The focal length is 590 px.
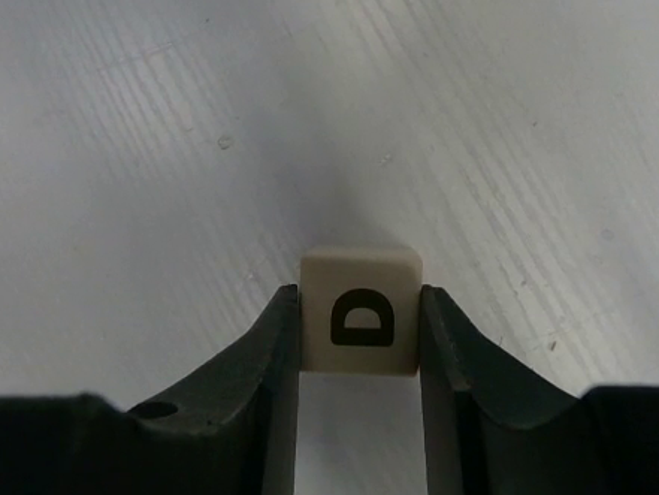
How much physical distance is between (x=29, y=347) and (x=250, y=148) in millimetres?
88

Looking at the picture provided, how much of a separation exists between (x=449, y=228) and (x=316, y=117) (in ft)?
0.161

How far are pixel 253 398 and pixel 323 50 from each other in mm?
114

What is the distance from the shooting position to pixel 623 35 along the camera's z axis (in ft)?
0.512

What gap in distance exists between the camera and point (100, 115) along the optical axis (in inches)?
6.82

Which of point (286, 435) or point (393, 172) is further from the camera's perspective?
point (393, 172)

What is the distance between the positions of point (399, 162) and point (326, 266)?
4.2 cm

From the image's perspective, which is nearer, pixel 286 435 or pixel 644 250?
pixel 286 435

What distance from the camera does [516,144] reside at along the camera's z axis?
0.161 metres

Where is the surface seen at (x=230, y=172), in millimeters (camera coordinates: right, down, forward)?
(-28, -22, 170)

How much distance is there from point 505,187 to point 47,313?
0.453ft

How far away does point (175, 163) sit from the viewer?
172mm

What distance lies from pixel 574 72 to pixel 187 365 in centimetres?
13.9

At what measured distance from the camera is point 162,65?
0.559 ft

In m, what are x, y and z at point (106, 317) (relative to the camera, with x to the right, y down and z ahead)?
(-0.065, 0.020, 0.177)

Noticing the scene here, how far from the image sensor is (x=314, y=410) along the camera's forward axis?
0.172 metres

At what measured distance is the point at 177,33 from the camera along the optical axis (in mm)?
169

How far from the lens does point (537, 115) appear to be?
160 millimetres

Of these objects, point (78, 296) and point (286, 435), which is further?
point (78, 296)

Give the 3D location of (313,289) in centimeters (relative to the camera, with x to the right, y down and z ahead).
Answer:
(-0.4, 1.0, 14.3)

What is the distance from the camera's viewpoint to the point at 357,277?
5.57 inches
